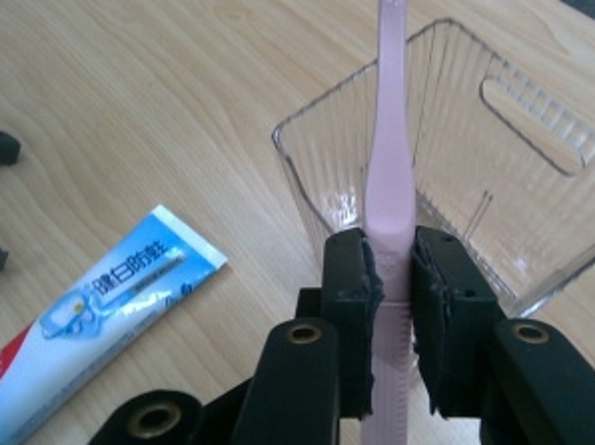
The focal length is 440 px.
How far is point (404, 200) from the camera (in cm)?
9.4
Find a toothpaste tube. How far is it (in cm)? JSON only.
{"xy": [162, 262], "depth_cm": 24.5}
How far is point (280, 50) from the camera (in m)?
0.34
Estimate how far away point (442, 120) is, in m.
0.21
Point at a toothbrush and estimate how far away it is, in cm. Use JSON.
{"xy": [390, 188], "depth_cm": 9.4}
